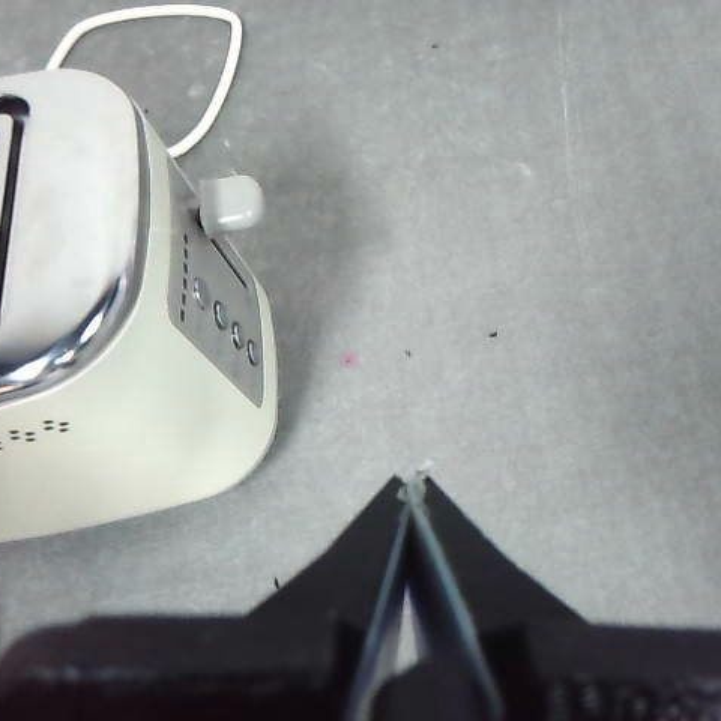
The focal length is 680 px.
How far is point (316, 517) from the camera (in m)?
0.376
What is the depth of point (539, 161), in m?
0.453
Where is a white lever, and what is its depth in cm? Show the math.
Pixel: (230, 202)
Edges: (199, 210), (263, 198)
Apparent span = sqrt((263 - 199)^2 + (210 - 198)^2) = 65 px
True span ≈ 2.8 cm
Depth = focal length * true span / apparent span = 680 * 2.8 / 65 = 29.3 cm
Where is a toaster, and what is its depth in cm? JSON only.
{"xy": [93, 377], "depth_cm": 23.9}
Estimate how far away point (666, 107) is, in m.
0.457
